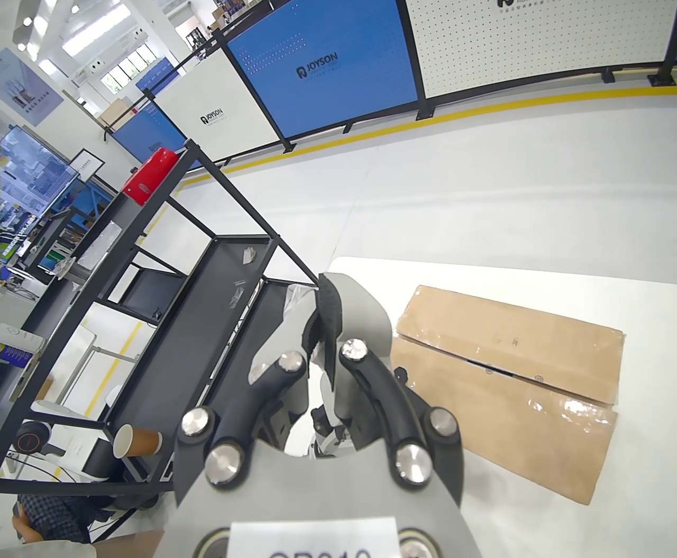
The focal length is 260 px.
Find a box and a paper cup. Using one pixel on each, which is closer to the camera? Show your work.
Box: pixel (506, 366), depth ≈ 37.2 cm
Paper cup: pixel (133, 440), depth ≈ 62.1 cm
Compare the depths: 37.2 < 62.1
Closer: box
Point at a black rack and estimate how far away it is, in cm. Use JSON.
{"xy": [222, 313], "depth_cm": 79.7}
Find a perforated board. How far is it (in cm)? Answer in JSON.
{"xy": [468, 43], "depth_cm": 156.2}
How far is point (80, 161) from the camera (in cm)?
265.3
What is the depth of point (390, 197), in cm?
178.6
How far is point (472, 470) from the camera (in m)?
0.458
